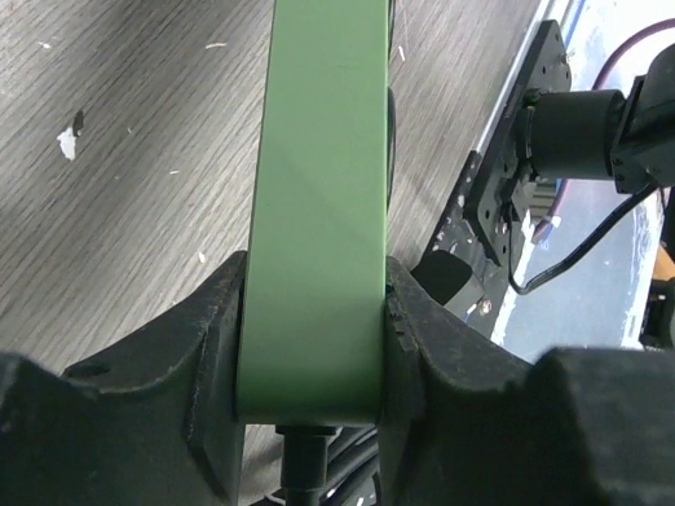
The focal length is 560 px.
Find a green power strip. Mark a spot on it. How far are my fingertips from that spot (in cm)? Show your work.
Where the fingertips would meet: pixel (308, 266), depth ≈ 14.9 cm
Green power strip: pixel (316, 276), depth ≈ 11.1 cm
Ahead = object depth − fingertip depth = 11.1 − 14.9 = -3.8 cm
Right of the fingertips ≈ 0.2 cm
Down from the fingertips ≈ -0.3 cm
Total distance = √(ahead² + right² + down²) = √((-3.8)² + 0.2² + (-0.3)²) = 3.8 cm
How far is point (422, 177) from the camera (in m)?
0.318
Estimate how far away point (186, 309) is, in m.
0.102
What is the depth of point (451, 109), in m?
0.339
